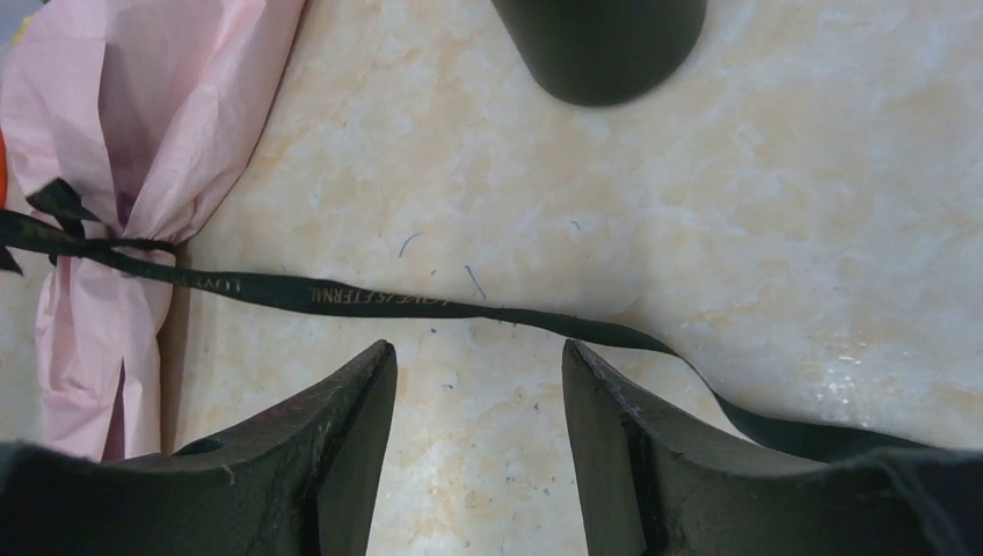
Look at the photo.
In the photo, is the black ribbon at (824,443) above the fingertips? No.
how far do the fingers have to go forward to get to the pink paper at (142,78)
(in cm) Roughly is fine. 24 cm along the approach axis.
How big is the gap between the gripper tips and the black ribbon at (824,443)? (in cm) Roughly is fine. Approximately 17 cm.
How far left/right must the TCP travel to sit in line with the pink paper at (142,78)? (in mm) Roughly 232 mm to the left for the pink paper at (142,78).
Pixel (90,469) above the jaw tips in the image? No.
